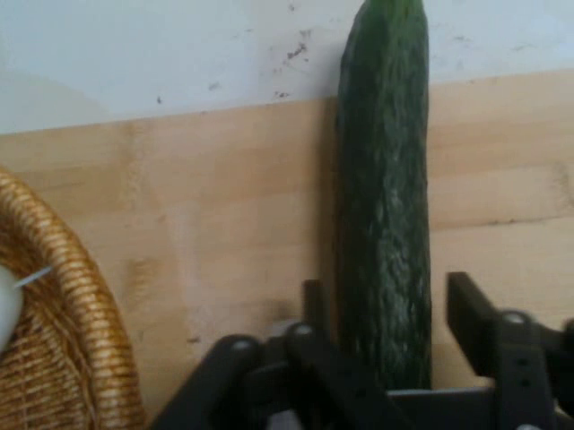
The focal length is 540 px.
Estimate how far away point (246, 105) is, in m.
0.280
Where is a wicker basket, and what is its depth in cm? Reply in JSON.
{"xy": [63, 296], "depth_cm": 16.4}
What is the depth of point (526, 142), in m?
0.245
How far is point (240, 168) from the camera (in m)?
0.255
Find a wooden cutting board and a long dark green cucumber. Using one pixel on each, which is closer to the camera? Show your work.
Wooden cutting board: pixel (224, 198), depth: about 25.0 cm
Long dark green cucumber: pixel (386, 179), depth: about 20.7 cm
Comparison: 20.7 < 25.0
Closer: long dark green cucumber
